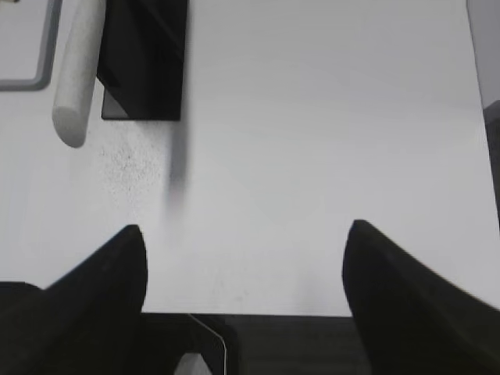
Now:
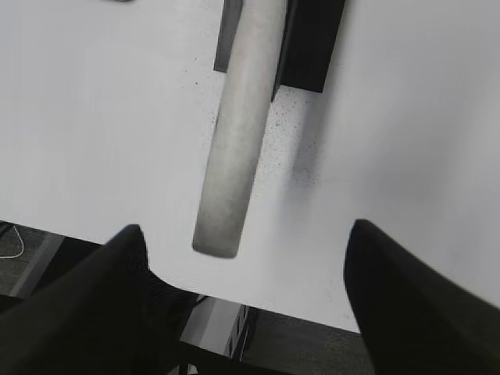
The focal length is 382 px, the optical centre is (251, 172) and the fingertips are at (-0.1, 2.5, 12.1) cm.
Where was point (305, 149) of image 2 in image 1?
[177, 161]
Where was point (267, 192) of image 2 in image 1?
[153, 197]
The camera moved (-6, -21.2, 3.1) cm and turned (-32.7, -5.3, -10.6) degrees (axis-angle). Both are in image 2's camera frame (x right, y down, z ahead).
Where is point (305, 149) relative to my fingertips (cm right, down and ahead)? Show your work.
In image 1: (177, 161)
Lens distortion: small
Without the rotation = (177, 161) rotated by (32.7, 5.3, 10.6) degrees = (229, -100)
Shift in y = -100 - 149 = -249 px
Pixels from centre = -100 - 172 = -272 px
Depth = (focal length * move down - pixels from centre * move ahead) / shift = (382 * (-21.2) - (-272) * 3.1) / (-249) = (-8098.4 - (-843.2)) / (-249) = -7255.2 / (-249) = 29.1 cm
Right of the camera = (x - centre x) * depth / focal length = (305 - 251) * 29.1 / 382 = 4.1 cm
Down from the camera = (y - centre y) * depth / focal length = (149 - 172) * 29.1 / 382 = -1.8 cm
From the fingertips = (right, down, depth) - fingertips = (4.1, -1.8, 29.1) - (-0.1, 2.5, 12.1) = (4.2, -4.3, 17.0) cm
Between the fingers? no
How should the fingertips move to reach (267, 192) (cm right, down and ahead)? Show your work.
In image 1: (153, 197)
Lens distortion: small
Without the rotation = (153, 197) rotated by (32.7, 5.3, 10.6) degrees = (198, -55)
Shift in y = -55 - 192 = -247 px
Pixels from centre = -55 - 172 = -227 px
Depth = (focal length * move down - pixels from centre * move ahead) / shift = (382 * (-21.2) - (-227) * 3.1) / (-247) = (-8098.4 - (-703.7)) / (-247) = -7394.7 / (-247) = 29.9 cm
Right of the camera = (x - centre x) * depth / focal length = (267 - 251) * 29.9 / 382 = 1.3 cm
Down from the camera = (y - centre y) * depth / focal length = (192 - 172) * 29.9 / 382 = 1.6 cm
From the fingertips = (right, down, depth) - fingertips = (1.3, 1.6, 29.9) - (-0.1, 2.5, 12.1) = (1.4, -0.9, 17.8) cm
Between the fingers? no
